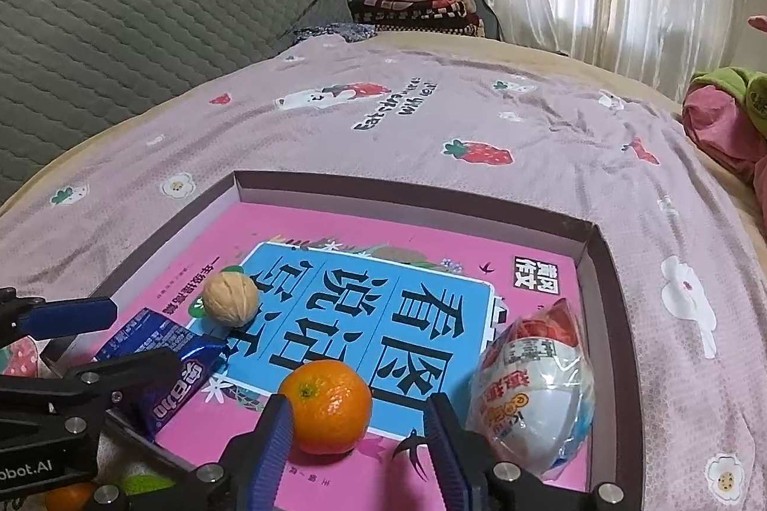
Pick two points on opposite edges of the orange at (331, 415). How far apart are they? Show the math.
Physical size ≈ 3.8 cm
Opposite edges: (314, 361), (344, 453)
Size in the image = √((344 - 314)² + (453 - 361)²) = 97 px
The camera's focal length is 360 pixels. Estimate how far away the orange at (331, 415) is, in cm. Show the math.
Distance = focal length × physical size / size in the image = 360 × 3.8 / 97 = 14.1 cm
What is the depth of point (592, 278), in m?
0.202
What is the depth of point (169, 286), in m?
0.231
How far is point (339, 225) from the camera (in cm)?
26.9
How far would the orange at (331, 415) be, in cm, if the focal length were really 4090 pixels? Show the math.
Distance = focal length × physical size / size in the image = 4090 × 3.8 / 97 = 160.2 cm
